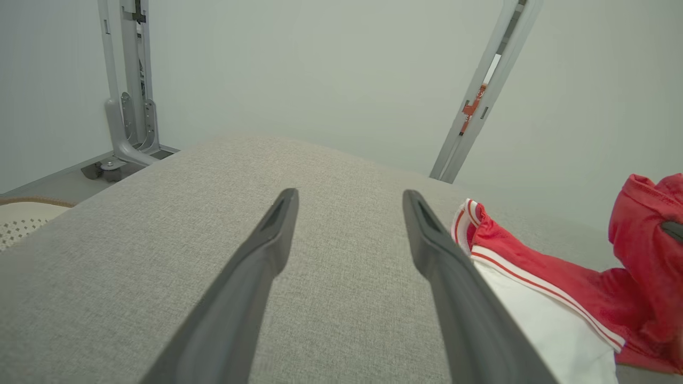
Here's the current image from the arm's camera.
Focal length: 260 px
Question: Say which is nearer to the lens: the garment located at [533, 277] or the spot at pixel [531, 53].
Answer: the garment located at [533, 277]

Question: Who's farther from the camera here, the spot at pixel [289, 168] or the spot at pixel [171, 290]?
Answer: The spot at pixel [289, 168] is further.

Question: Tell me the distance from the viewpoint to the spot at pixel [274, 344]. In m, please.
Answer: The camera is 0.195 m from the spot at pixel [274, 344].

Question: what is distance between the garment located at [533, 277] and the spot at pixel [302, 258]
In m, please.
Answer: 0.251 m

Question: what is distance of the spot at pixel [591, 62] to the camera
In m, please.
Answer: About 0.634 m from the camera.

